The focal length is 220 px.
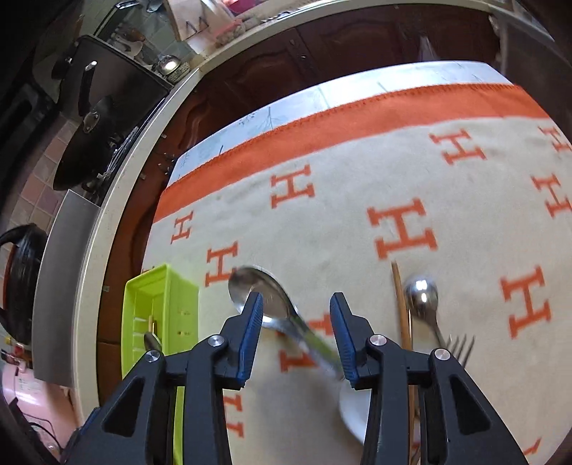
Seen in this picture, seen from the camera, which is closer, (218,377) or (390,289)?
(218,377)

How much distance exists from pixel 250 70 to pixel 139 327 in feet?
2.59

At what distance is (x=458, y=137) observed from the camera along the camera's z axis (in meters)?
0.15

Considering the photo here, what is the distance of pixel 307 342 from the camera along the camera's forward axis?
5.74 inches

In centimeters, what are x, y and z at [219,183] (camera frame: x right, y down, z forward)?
(-10.6, -8.6, 28.2)

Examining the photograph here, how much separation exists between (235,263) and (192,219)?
0.398 ft

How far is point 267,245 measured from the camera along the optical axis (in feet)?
0.67

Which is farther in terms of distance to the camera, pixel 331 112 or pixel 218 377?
pixel 331 112

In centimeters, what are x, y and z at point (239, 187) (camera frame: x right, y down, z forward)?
(-6.9, -7.2, 25.7)

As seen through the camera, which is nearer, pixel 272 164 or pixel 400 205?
pixel 400 205

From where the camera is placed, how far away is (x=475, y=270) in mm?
117

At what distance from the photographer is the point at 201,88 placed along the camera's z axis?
551 mm

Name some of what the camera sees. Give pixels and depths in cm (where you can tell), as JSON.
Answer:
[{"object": "chopstick", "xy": [400, 304], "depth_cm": 13.3}, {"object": "cream cloth", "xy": [358, 172], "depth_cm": 19.0}, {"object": "smaller steel spoon", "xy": [265, 297]}]

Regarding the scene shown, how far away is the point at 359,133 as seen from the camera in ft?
0.68

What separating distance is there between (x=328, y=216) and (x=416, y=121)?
148mm

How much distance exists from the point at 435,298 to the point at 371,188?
0.346ft

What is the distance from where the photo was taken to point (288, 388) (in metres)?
0.14

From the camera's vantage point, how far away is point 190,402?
0.05 m
